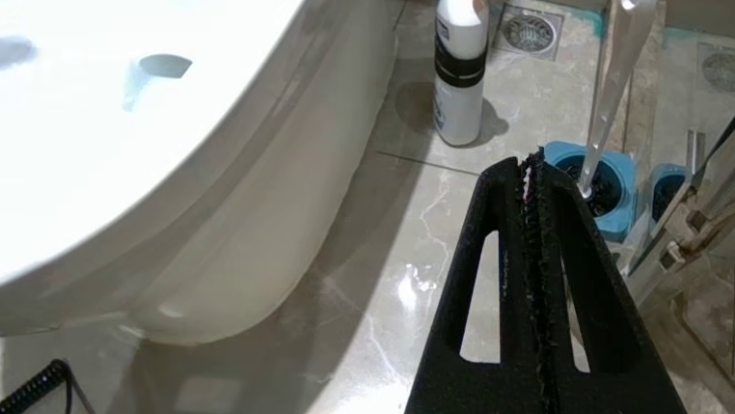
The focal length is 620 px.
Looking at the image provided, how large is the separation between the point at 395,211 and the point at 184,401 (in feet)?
1.07

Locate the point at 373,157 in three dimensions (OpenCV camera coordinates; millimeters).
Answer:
(9, -66, 840)

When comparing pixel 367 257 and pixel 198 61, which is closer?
pixel 198 61

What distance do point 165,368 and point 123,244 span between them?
1.283ft

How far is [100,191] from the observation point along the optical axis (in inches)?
15.03

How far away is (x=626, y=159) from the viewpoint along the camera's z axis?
2.057ft

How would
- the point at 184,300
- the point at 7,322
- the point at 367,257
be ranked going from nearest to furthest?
the point at 7,322 < the point at 184,300 < the point at 367,257

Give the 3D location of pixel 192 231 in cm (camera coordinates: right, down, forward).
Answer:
(-12.1, 1.7, 45.6)

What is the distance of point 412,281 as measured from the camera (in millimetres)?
755

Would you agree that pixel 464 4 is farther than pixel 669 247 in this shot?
Yes

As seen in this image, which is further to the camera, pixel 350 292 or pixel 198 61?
pixel 350 292

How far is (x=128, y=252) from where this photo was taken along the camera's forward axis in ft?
1.33

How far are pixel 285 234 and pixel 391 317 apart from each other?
0.519 ft

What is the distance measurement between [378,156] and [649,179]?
0.39m

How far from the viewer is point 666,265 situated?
0.48 m

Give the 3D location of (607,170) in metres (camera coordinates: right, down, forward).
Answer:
(0.242, -0.038, 0.605)

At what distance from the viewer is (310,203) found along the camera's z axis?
725 mm

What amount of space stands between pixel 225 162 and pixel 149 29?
298 mm

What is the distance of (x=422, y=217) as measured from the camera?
2.607 feet

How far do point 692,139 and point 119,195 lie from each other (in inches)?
15.73

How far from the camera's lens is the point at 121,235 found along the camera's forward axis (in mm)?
388

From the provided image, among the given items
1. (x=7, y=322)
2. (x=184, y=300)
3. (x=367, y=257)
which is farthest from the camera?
(x=367, y=257)

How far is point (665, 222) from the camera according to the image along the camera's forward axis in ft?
1.54
